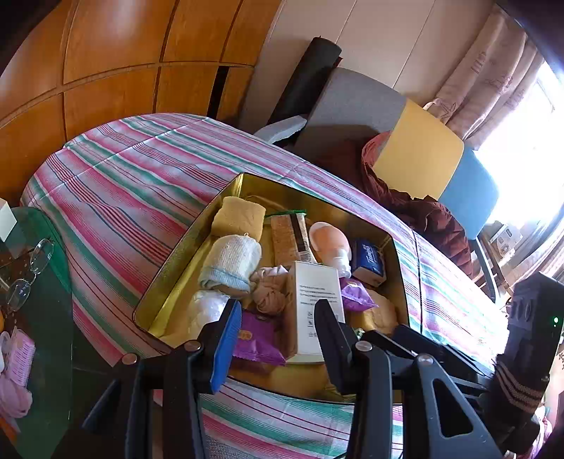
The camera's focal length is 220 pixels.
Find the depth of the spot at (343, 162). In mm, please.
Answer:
753
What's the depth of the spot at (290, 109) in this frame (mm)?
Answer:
953
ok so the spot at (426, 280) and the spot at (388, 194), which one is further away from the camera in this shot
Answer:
spot at (388, 194)
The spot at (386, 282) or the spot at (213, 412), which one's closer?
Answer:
spot at (213, 412)
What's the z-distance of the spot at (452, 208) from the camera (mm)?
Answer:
830
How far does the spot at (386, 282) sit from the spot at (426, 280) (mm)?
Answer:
175
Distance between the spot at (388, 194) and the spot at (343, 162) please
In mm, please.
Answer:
207
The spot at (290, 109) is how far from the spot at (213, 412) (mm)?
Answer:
1178
